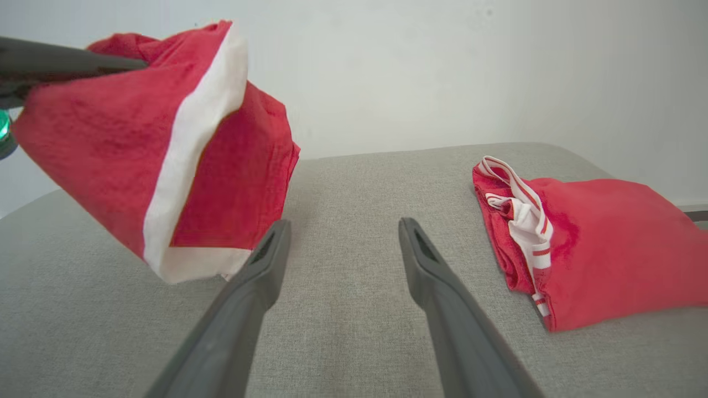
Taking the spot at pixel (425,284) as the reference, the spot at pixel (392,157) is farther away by 36.2 cm.
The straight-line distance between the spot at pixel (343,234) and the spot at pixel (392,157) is 21.3 cm.
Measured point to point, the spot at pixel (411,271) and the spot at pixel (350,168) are 34.1 cm apart.
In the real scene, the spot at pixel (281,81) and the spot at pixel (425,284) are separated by 59.7 cm, point to point.
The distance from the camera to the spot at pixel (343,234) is 28.2 cm.
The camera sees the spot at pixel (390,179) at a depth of 36.8 cm.
